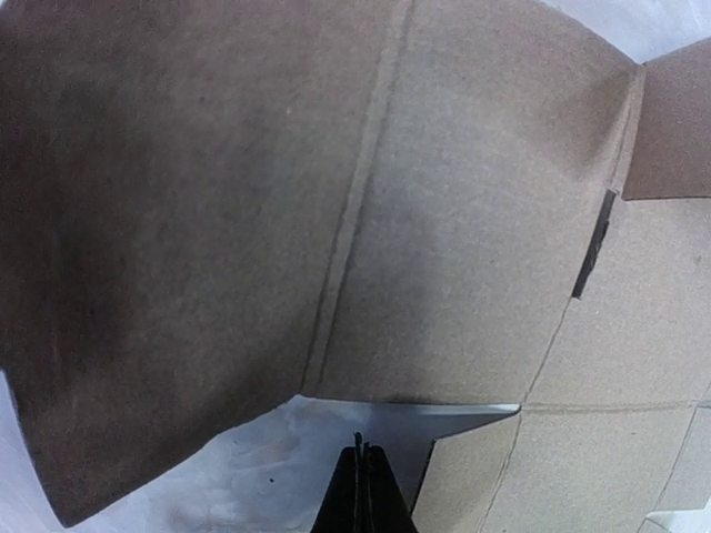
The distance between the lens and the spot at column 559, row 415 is 10 cm.
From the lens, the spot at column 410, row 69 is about 9 cm away.
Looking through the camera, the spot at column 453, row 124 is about 9 cm away.
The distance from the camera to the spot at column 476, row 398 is 10 cm.
